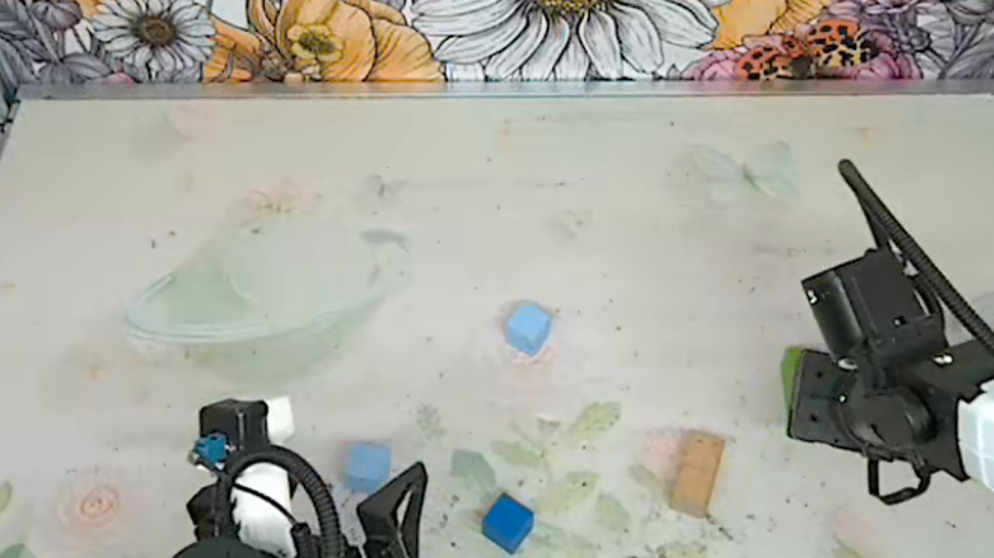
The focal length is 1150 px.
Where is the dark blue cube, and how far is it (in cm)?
(506, 522), 91.3 cm
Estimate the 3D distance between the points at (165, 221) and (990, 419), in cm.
78.8
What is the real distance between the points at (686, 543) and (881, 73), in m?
0.620
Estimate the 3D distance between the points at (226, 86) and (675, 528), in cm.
68.6
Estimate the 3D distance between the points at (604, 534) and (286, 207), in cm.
44.5
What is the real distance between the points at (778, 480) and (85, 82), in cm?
84.8
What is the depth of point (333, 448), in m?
0.966
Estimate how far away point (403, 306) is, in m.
1.067
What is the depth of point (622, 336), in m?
1.048
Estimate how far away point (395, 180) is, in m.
1.160
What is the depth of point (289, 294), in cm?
107.8
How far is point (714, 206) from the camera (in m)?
1.145
